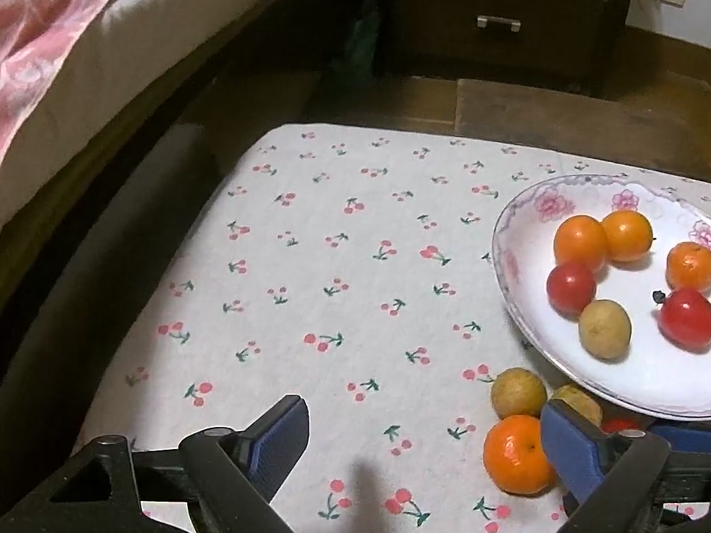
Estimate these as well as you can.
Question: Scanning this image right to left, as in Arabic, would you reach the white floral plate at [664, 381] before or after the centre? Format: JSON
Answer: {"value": "before"}

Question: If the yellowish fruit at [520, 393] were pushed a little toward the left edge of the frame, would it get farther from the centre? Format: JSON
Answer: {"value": "no"}

